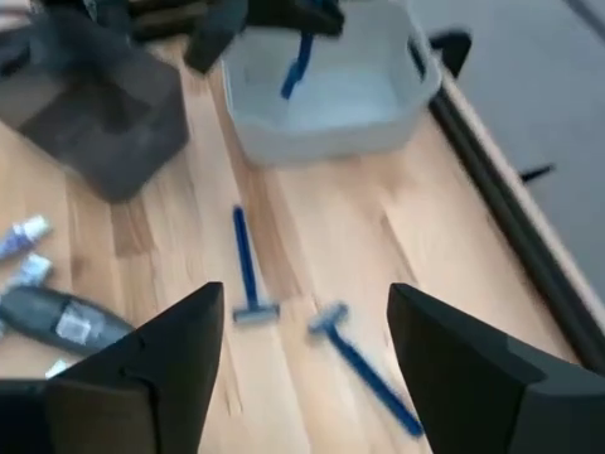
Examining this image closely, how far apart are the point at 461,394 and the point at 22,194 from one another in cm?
47.0

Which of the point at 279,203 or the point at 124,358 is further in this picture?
the point at 279,203

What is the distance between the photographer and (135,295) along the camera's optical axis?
0.364m

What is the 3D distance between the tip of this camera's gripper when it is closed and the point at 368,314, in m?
0.266

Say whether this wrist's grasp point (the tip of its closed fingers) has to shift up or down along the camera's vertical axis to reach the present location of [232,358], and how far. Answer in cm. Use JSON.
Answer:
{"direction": "down", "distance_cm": 9.2}

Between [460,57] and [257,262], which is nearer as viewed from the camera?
[257,262]

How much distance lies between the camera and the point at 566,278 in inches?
14.52

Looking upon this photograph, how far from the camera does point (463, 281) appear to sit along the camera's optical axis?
37.8 cm

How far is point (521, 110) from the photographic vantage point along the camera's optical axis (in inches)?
63.53

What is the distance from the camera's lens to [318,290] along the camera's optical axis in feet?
1.219

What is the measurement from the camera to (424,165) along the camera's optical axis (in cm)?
43.5

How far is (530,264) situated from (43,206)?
474mm

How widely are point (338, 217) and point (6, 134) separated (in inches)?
15.34

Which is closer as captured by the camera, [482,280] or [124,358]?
[124,358]

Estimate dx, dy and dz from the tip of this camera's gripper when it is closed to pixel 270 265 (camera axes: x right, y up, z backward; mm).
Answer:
(-32, -17, -271)

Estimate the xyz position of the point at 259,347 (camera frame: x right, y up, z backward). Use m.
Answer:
(-0.038, -0.103, -0.347)

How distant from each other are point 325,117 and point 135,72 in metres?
0.212

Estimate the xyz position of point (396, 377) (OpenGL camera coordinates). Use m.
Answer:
(0.076, -0.123, -0.340)

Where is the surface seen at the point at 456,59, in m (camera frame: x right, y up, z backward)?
(0.179, 0.195, -0.495)

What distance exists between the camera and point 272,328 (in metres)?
0.355

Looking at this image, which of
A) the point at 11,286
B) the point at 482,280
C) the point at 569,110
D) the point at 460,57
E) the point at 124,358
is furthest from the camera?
the point at 569,110

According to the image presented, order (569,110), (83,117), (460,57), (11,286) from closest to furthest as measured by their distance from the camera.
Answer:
(11,286), (83,117), (460,57), (569,110)

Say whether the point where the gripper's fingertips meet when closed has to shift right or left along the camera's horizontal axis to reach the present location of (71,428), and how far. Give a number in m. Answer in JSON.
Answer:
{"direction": "left", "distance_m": 0.024}

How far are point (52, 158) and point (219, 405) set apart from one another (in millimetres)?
275

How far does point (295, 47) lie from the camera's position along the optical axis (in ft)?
1.492

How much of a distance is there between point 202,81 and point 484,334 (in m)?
0.478

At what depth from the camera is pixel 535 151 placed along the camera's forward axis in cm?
152.4
